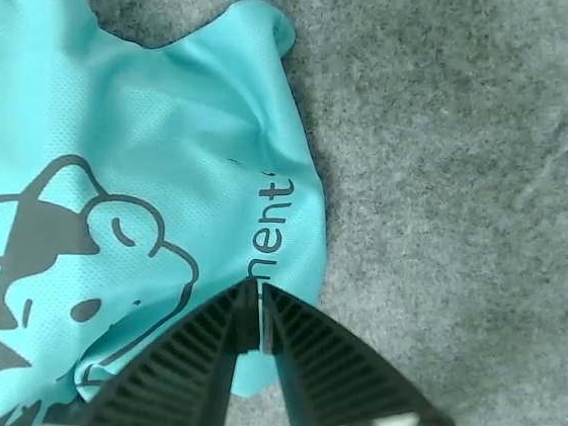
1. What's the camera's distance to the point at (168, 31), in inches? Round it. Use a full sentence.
The point at (168, 31) has a depth from the camera of 8in.
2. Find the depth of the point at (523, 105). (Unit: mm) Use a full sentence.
Seen from the camera, the point at (523, 105) lies at a depth of 215mm.
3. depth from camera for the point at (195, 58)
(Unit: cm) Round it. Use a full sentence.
The camera sees the point at (195, 58) at a depth of 20cm.
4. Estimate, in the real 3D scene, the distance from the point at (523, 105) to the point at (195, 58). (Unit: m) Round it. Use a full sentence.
The distance from the point at (523, 105) to the point at (195, 58) is 0.15m.
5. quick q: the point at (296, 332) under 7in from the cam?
Yep.
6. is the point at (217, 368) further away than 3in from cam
Yep.
